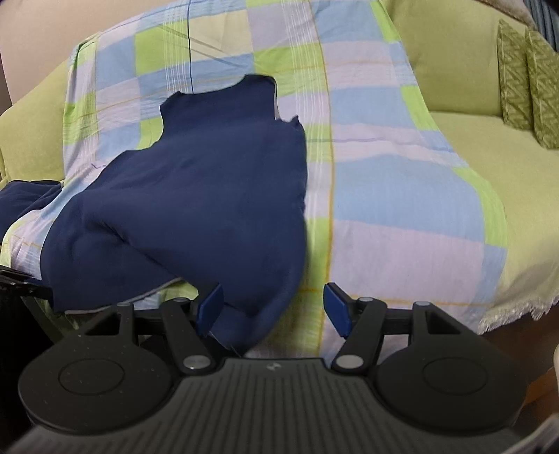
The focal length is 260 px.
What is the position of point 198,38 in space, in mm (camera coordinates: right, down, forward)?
(-195, -496, 555)

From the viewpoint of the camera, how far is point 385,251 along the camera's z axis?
229 millimetres

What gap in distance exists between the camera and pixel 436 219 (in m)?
0.231

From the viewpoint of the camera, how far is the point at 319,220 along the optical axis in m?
0.254

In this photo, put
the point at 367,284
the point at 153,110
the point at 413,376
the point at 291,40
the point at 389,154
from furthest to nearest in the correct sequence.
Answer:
the point at 153,110 → the point at 291,40 → the point at 389,154 → the point at 367,284 → the point at 413,376

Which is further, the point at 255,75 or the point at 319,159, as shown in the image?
the point at 255,75

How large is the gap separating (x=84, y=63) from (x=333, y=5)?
2.575ft

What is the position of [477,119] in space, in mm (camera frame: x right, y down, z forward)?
(613, -313, 557)

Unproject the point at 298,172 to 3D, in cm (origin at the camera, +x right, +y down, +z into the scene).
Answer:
(3.4, -6.8, 34.2)

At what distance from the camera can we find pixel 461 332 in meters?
0.061

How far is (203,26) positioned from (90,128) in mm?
460

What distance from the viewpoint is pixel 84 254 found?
0.296 meters

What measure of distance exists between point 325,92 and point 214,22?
0.365m

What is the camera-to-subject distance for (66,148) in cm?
63.3

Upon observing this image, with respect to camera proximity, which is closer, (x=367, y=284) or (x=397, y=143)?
(x=367, y=284)

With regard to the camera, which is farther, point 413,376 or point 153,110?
point 153,110

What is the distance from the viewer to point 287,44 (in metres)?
0.536

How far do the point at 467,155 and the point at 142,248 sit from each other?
1.958 feet

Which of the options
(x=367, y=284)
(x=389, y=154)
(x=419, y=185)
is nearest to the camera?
(x=367, y=284)

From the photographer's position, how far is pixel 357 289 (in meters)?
0.228

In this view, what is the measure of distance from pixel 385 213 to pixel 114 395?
0.260m

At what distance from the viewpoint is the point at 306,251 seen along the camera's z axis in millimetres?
243

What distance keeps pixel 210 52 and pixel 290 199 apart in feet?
1.761
